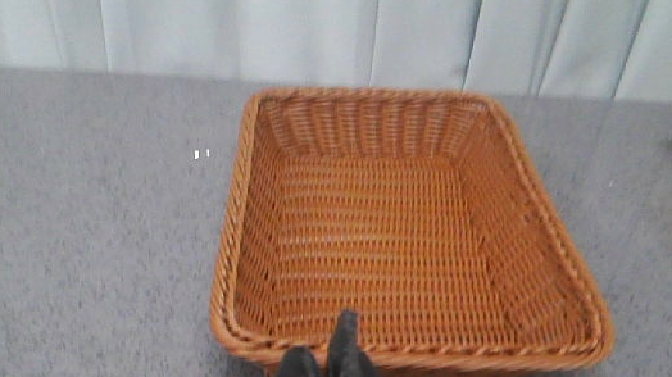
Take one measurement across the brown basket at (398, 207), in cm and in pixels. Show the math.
Actual size ≈ 24.0 cm
Opposite edges: (223, 227), (570, 243)
Size in the image = √((570 − 223)² + (243 − 227)²) = 347 px
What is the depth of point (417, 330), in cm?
43.6
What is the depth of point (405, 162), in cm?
61.6
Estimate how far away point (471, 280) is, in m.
0.480
